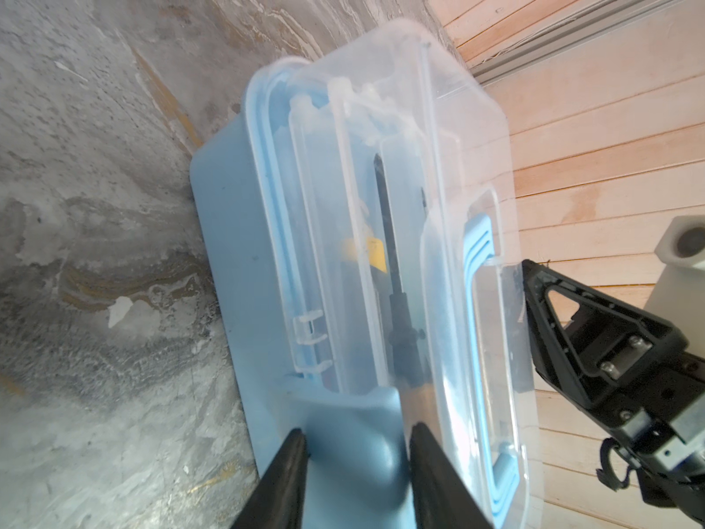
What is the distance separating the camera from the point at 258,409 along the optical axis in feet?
0.500

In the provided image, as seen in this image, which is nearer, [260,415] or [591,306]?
[260,415]

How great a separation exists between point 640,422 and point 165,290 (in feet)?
0.849

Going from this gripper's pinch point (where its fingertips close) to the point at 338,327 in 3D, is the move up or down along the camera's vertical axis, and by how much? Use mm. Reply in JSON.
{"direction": "up", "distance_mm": 31}

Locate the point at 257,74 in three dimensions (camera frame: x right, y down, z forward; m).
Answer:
(-0.034, -0.064, 0.109)

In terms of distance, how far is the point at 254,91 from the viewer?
107 millimetres

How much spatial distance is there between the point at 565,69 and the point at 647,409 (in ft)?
2.152

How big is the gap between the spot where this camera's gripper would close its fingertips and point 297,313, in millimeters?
47

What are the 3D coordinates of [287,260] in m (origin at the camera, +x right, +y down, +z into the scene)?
(-0.024, -0.001, 0.113)

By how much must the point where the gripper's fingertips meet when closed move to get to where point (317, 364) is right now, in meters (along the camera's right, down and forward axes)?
(-0.015, -0.018, 0.020)

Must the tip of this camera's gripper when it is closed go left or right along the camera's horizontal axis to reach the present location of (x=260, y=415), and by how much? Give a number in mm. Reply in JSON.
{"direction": "left", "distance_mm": 49}

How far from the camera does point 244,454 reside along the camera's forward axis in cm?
16.8

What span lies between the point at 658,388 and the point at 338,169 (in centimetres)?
21.0

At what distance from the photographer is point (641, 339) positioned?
0.169 m

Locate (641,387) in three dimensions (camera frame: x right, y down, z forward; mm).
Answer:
(169, 67, 168)

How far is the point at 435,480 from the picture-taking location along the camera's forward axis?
68 mm

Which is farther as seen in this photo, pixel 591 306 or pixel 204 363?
pixel 591 306

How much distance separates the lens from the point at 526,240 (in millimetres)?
636

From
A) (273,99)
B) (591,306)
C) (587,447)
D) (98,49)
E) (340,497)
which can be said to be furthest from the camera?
(587,447)

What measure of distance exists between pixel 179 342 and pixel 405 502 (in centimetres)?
12.3

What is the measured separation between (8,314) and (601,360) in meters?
0.285

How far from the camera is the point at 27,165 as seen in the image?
0.114 metres

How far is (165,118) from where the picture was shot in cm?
15.2

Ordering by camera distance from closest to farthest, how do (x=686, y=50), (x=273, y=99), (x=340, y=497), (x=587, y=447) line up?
(x=340, y=497) → (x=273, y=99) → (x=686, y=50) → (x=587, y=447)

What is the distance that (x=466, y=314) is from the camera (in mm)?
102

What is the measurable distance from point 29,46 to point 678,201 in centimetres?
77.8

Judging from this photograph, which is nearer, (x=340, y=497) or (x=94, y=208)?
(x=340, y=497)
